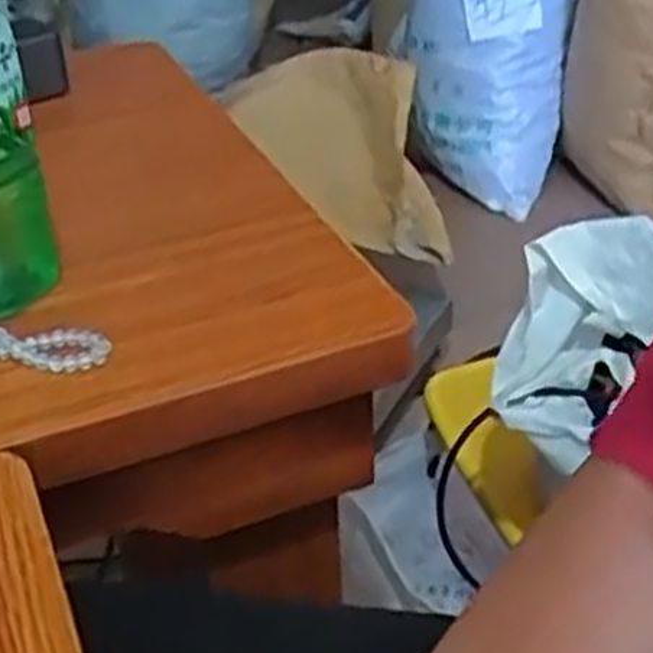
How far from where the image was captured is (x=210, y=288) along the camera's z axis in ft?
1.863

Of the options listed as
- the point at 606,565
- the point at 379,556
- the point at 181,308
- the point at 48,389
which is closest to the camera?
the point at 606,565

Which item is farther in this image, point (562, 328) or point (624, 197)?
point (624, 197)

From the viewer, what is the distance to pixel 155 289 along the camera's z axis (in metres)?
0.568

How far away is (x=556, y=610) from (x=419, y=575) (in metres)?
0.758

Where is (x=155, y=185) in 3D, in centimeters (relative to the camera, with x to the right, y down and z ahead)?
(-10.3, -8.5, 63.6)

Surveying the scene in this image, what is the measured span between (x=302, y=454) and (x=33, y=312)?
15.8 cm

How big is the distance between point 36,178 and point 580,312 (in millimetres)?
433

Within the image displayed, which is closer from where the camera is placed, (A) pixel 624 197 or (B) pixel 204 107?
(B) pixel 204 107

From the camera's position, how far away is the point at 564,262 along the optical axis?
791 mm

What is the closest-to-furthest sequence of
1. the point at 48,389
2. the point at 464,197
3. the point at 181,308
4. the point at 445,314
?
the point at 48,389, the point at 181,308, the point at 445,314, the point at 464,197

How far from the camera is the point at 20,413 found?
484 mm

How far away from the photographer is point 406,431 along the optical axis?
99.2 centimetres

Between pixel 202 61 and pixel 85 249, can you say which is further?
pixel 202 61

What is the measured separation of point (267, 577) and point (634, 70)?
1142mm

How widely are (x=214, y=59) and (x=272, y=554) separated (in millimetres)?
1226

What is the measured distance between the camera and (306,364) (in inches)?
20.22

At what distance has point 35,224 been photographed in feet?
1.774

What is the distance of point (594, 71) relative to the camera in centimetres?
161.1

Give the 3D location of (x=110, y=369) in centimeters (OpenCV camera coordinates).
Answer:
(-10.3, 2.0, 50.9)

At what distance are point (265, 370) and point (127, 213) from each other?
0.548 feet

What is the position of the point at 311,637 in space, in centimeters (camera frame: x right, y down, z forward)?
(-0.7, 14.7, 50.8)

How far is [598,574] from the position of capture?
1.098ft
